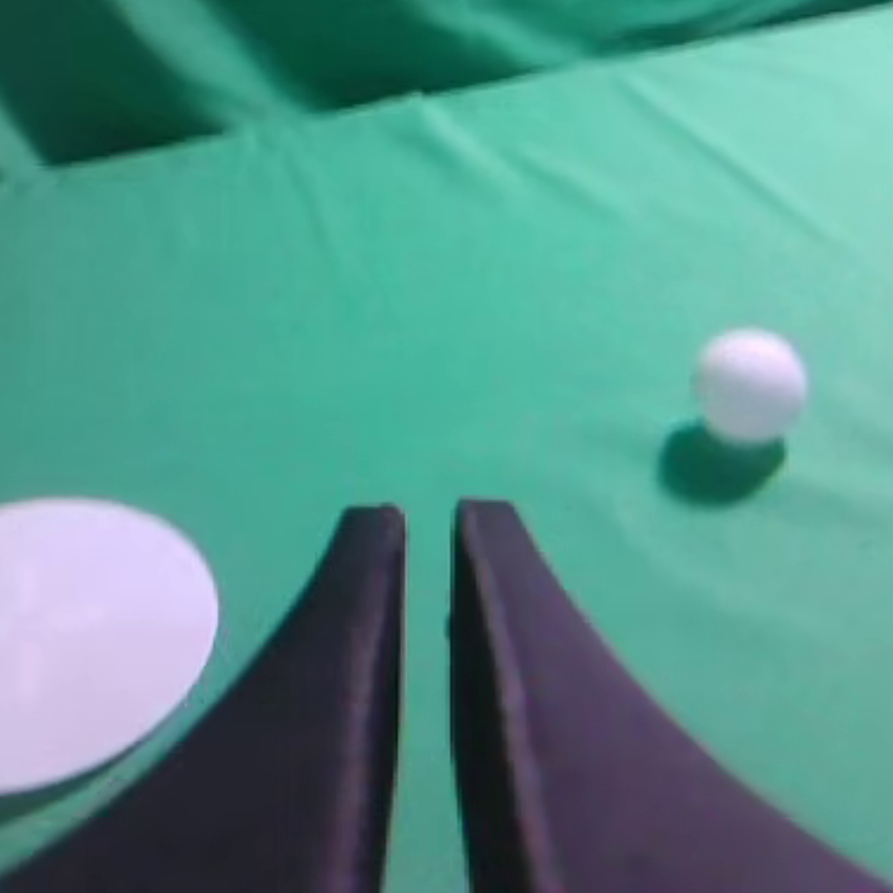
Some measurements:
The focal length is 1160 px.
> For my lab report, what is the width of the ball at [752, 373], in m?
About 0.038 meters.
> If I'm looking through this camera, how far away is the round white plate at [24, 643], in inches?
About 14.5 inches.
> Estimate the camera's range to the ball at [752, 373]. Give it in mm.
About 405 millimeters.
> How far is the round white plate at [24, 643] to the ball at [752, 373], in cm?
About 25.6 centimeters.
